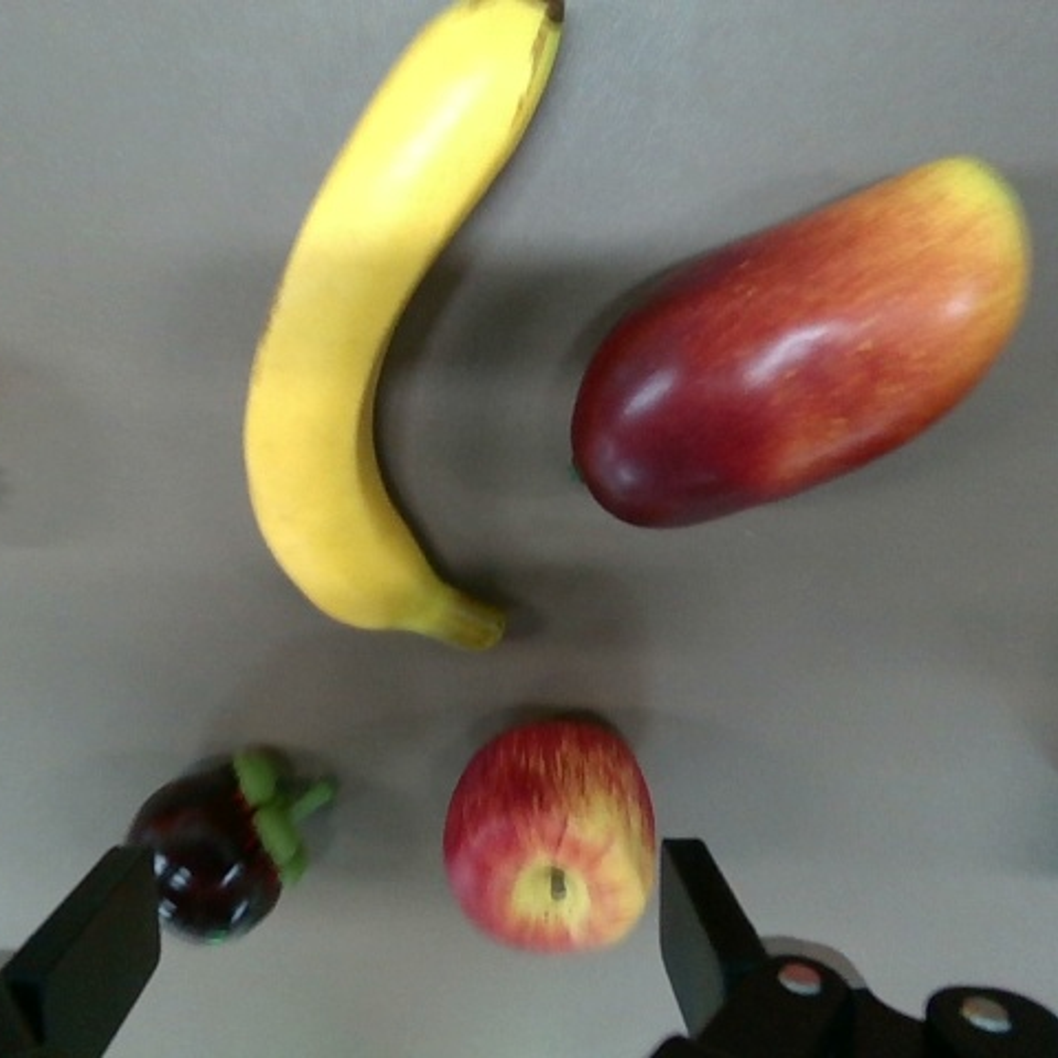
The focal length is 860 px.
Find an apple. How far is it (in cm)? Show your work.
Location: (554, 832)
Edges: (551, 717), (551, 951)
Size in pixels = 951 - 717 = 234 px
True size ≈ 7.4 cm
Depth = focal length * true size / size in pixels = 860 * 7.4 / 234 = 27.2 cm
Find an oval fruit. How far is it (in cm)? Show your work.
Location: (803, 340)
Edges: (573, 448), (1031, 257)
Size in pixels = sqrt((1031 - 573)^2 + (448 - 257)^2) = 496 px
True size ≈ 11.6 cm
Depth = focal length * true size / size in pixels = 860 * 11.6 / 496 = 20.1 cm
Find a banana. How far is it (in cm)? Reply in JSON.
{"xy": [362, 373], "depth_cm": 22.7}
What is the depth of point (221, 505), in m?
0.287
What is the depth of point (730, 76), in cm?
21.8
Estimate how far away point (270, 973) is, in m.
0.392
